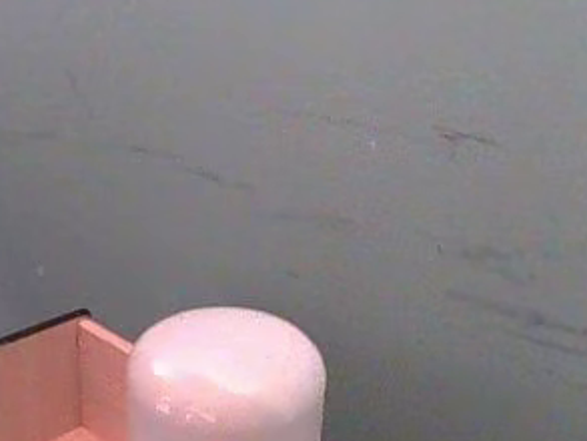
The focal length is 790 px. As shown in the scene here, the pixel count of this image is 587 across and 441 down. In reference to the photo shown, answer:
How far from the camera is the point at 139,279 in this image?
437mm

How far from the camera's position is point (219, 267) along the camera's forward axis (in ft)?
1.288

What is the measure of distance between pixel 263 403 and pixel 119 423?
0.221 metres

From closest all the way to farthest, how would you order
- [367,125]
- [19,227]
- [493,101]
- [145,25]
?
1. [493,101]
2. [367,125]
3. [145,25]
4. [19,227]

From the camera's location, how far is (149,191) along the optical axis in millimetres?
411

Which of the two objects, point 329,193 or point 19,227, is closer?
point 329,193

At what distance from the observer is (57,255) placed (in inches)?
19.04

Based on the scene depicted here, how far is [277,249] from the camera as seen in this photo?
365 millimetres

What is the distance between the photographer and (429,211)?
312 millimetres

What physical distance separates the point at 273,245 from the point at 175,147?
72mm

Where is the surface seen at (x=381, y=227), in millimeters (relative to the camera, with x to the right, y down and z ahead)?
(35, 3, 327)

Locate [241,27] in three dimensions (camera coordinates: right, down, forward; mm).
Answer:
(-23, -82, 346)

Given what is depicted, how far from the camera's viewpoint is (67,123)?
441 millimetres

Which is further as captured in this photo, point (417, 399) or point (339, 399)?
point (339, 399)

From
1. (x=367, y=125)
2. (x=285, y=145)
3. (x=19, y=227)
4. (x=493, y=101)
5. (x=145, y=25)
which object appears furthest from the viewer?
(x=19, y=227)

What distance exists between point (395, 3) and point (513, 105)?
57 millimetres

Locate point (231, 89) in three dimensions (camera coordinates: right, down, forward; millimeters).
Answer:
(-28, -58, 358)

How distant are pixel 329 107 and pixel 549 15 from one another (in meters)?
0.091

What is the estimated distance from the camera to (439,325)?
32.2 cm

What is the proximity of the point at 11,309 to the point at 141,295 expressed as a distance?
15.5cm

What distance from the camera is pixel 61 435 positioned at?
0.330 metres

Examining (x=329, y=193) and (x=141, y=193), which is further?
(x=141, y=193)

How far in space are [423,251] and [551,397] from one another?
0.071 metres
